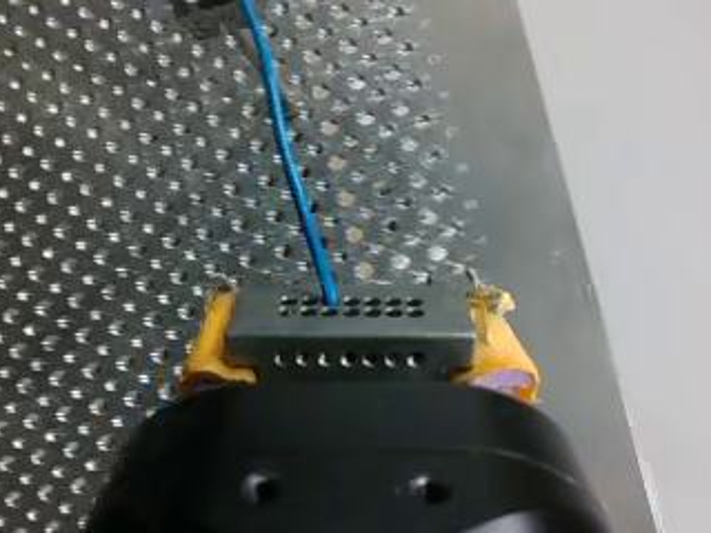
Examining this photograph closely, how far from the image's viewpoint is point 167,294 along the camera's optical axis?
0.374 metres

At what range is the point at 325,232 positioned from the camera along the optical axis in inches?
14.39

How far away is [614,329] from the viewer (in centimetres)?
35.3

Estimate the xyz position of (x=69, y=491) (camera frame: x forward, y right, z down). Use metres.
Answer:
(0.368, -0.158, 0.125)

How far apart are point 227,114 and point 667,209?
0.810ft

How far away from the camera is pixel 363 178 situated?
36.6cm

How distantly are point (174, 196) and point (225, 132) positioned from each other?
0.047m

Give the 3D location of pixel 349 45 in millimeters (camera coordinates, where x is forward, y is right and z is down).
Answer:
(381, -3, -124)

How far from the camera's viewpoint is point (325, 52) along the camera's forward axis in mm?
380

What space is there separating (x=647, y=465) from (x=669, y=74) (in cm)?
20.7

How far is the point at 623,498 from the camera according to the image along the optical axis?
1.126ft

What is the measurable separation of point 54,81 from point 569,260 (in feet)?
1.021

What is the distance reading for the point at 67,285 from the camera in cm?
37.9

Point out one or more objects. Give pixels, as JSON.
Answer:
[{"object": "blue cable", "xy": [289, 167]}, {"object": "connector", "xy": [347, 323]}]

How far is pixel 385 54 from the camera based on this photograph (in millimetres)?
378
